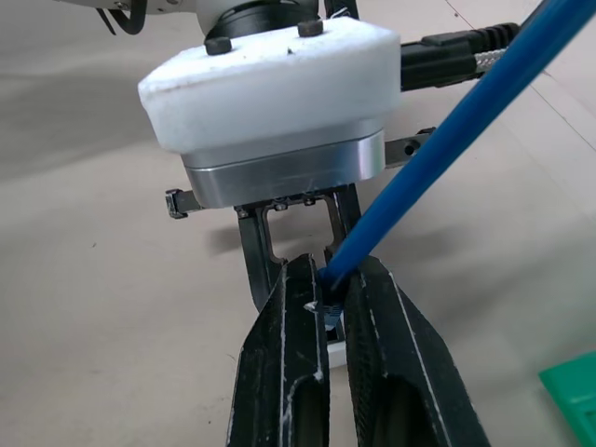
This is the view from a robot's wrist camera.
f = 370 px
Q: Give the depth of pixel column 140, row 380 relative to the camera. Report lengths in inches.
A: 5.7
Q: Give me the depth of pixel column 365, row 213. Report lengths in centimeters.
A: 7.7
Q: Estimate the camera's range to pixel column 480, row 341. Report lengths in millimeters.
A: 153
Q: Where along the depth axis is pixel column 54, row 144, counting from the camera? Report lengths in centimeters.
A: 20.7
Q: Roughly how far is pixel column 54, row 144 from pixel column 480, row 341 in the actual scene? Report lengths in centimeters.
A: 24.1
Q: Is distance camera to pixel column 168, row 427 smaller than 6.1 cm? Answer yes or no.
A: No.
